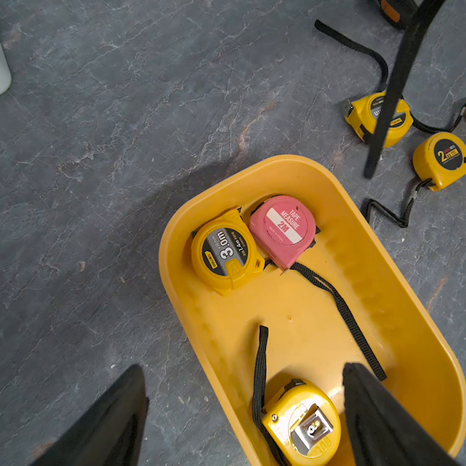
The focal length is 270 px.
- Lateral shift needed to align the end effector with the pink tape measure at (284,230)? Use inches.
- Roughly 1.6 inches right.
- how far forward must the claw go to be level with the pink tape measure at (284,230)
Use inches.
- 6.3 inches from the fingertips.
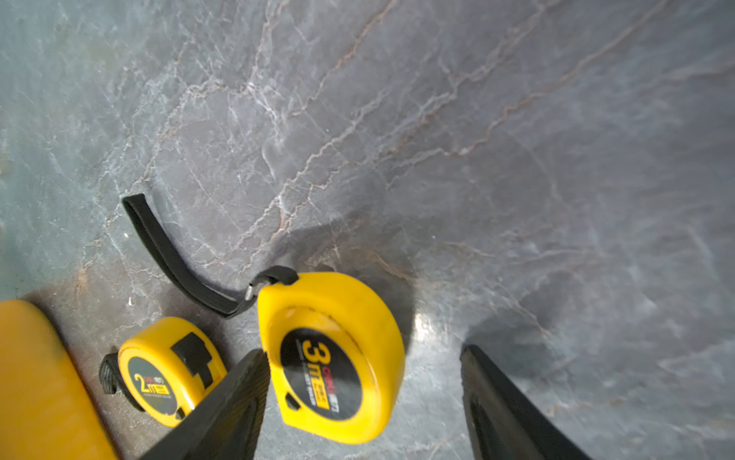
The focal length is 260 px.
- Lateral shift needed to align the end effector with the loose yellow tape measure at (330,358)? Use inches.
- Roughly 0.4 inches left.
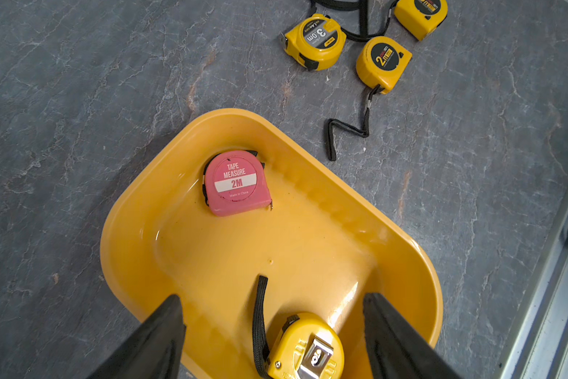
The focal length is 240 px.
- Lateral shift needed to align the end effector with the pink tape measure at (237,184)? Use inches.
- Roughly 1.2 inches left.
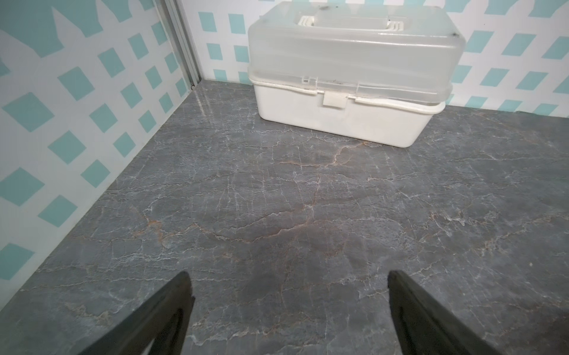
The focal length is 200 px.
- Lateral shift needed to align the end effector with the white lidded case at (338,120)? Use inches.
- Roughly 3.0 inches right.
